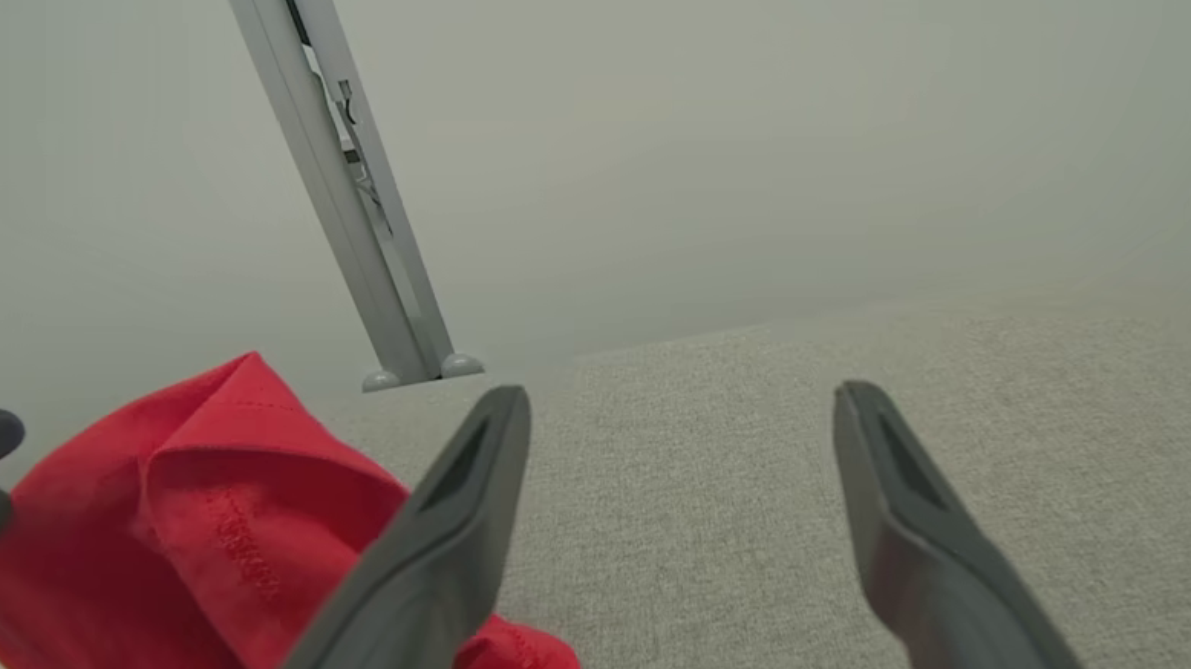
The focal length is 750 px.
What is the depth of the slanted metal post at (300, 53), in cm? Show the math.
Physical size ≈ 7.7 cm
Edges: (258, 69), (347, 36)
Apparent size = sqrt((347 - 258)^2 + (69 - 36)^2) = 95 px
Depth = focal length * physical size / apparent size = 750 * 7.7 / 95 = 60.8 cm
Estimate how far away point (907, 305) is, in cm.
42.4
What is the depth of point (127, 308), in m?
0.69
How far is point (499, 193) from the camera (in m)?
0.66
